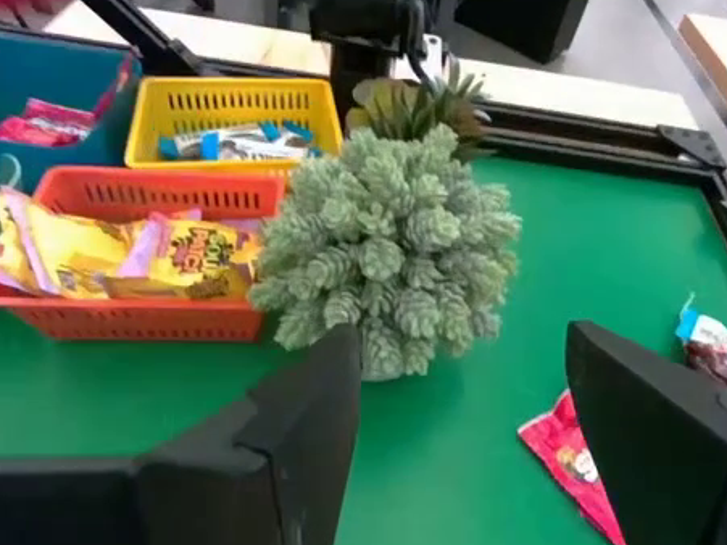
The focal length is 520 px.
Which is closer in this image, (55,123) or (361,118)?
(361,118)

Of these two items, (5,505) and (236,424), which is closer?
(5,505)

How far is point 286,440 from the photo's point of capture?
6.3cm

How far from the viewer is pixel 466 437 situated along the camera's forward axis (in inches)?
12.60

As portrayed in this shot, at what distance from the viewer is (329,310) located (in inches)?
9.90

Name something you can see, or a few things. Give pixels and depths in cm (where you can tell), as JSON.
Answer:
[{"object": "red packet", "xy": [574, 450]}, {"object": "plant ball", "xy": [387, 241], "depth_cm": 24.9}]

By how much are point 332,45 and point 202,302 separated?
27.6 cm

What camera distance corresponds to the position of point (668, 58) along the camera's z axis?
242.0 cm

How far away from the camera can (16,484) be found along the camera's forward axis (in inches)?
1.42

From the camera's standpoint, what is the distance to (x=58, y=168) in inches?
14.03

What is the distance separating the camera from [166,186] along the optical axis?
371mm

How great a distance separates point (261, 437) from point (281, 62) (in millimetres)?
575

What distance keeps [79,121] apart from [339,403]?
1.533 feet

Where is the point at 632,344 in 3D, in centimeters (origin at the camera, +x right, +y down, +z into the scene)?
(4.7, 1.2, 8.7)

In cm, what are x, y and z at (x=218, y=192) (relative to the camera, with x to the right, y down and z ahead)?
(-10.1, -5.6, 37.7)

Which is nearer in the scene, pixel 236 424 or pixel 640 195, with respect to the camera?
pixel 236 424

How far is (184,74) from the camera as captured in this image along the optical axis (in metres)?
0.47

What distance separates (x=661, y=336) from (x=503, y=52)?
2274 mm
